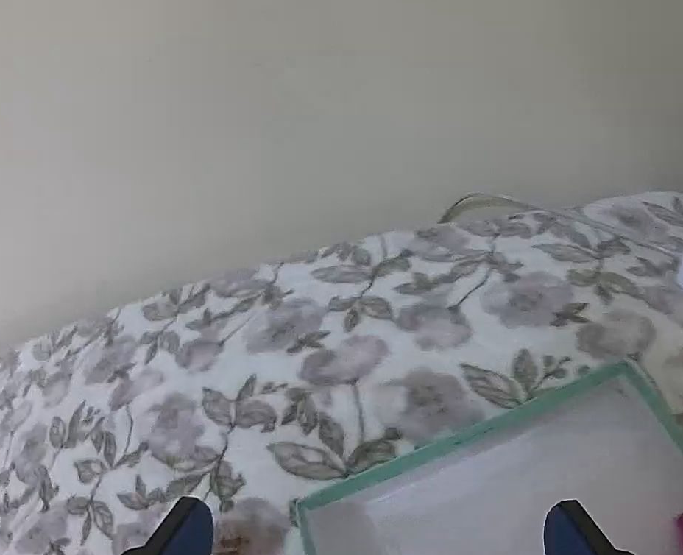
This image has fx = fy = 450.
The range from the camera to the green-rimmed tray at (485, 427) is 24.9 centimetres.
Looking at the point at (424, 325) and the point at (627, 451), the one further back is the point at (424, 325).
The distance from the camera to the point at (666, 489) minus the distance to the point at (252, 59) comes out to -19.3 centimetres.
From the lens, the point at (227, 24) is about 37.3 centimetres away.
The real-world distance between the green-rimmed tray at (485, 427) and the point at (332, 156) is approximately 30.7 centimetres.
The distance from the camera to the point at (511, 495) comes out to 23.2 centimetres.
